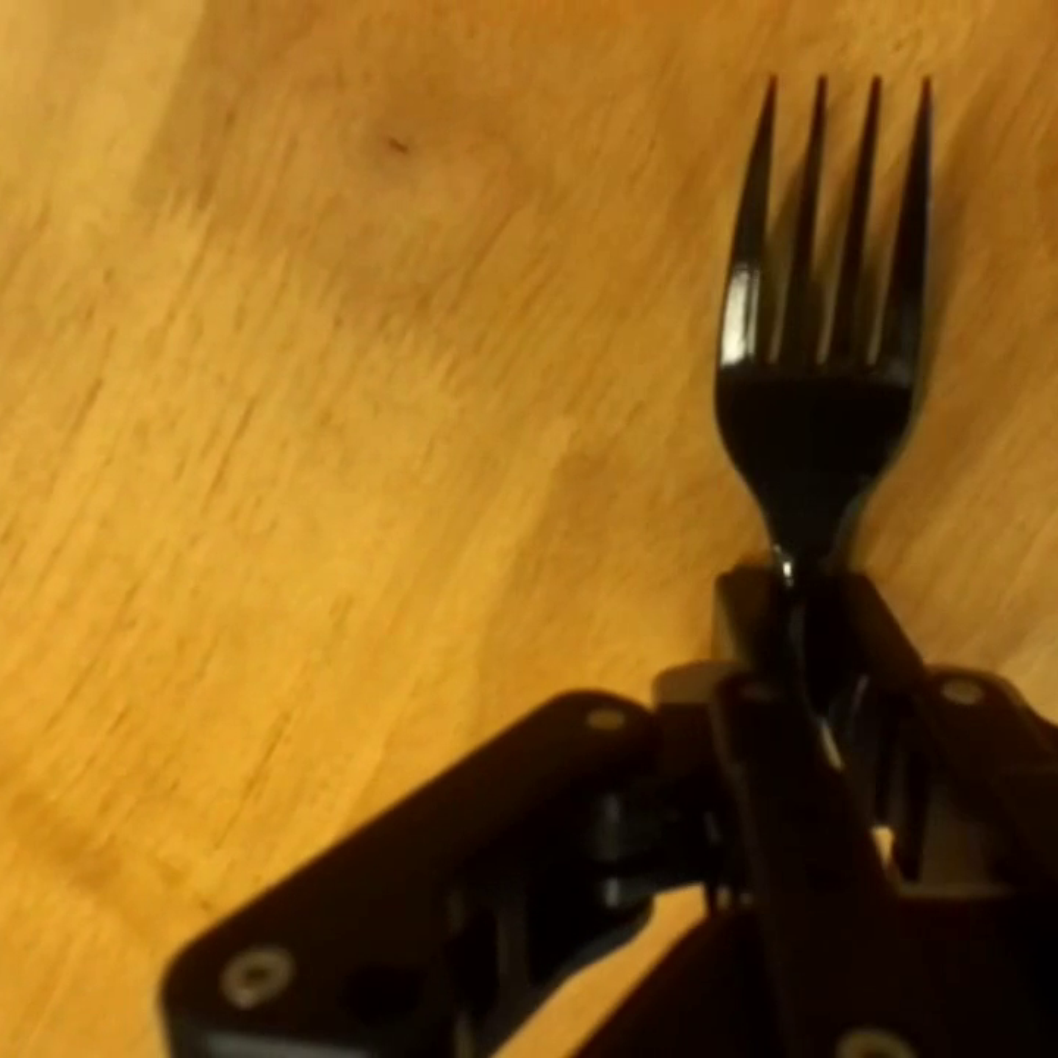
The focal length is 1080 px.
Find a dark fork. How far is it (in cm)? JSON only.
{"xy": [819, 391], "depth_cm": 15.2}
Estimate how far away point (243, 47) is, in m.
0.153
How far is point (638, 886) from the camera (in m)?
0.123
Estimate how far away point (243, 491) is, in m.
0.175
